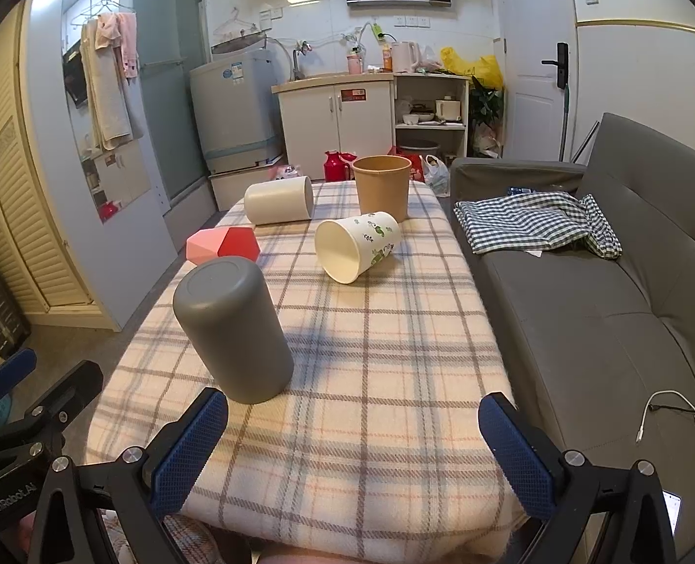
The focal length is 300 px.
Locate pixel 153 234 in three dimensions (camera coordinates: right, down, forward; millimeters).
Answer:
(-1014, -268, 1334)

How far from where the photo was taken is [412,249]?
0.380m

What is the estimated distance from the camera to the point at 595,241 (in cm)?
66.3

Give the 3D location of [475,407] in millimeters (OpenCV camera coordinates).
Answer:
(96, 93, 197)

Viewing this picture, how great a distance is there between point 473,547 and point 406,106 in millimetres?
2146

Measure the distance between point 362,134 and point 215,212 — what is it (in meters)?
1.154

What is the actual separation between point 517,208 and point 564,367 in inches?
22.59

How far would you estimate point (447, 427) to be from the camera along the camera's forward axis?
0.616ft

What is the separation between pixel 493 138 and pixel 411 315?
2156 mm

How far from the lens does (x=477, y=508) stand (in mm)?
136

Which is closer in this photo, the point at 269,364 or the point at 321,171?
the point at 269,364

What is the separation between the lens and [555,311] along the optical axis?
0.531 m

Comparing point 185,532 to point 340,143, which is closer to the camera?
point 185,532

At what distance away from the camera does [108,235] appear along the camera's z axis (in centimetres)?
101.0

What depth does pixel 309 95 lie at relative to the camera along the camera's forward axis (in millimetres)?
1613

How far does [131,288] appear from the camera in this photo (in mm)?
1166

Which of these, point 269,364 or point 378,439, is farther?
point 269,364

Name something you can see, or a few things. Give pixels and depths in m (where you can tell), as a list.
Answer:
- checked cloth [535,220]: 0.760 m
- brown paper cup [384,184]: 0.397 m
- printed paper cup [357,245]: 0.294 m
- grey sofa [598,319]: 0.491 m
- white cable [640,433]
